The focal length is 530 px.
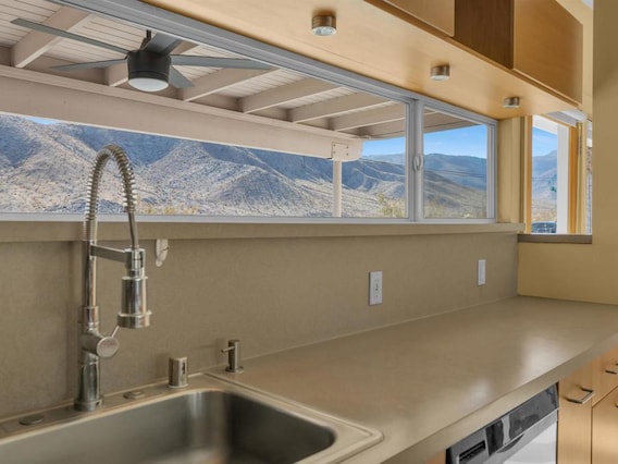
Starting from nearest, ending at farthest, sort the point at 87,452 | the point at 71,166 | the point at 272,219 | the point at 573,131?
the point at 87,452
the point at 71,166
the point at 272,219
the point at 573,131

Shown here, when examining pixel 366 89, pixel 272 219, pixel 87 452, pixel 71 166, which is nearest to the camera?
pixel 87 452

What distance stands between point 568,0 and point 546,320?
2265 mm

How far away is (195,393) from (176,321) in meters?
0.19

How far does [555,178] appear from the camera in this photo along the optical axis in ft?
13.4

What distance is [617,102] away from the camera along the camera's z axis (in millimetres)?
2479

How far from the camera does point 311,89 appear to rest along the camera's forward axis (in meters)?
1.81

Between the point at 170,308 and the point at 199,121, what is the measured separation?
0.56 m

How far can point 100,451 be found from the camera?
1.08 meters

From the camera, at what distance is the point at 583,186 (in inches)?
163

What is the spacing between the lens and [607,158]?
250 centimetres

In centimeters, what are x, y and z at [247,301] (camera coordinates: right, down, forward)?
(-17, 19, 148)

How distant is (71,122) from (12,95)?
137 millimetres

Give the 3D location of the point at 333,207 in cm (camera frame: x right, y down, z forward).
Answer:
(9, -9, 193)

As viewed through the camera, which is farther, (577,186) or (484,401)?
(577,186)

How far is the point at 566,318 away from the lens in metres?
2.13

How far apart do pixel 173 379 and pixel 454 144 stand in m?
1.79

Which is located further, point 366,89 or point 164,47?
point 366,89

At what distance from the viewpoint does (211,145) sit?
1.57m

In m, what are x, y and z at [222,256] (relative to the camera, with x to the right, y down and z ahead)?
(-0.23, 0.07, 1.42)

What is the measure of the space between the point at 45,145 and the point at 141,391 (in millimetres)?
611

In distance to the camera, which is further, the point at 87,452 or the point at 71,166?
the point at 71,166

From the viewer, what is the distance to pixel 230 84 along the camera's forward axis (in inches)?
63.3
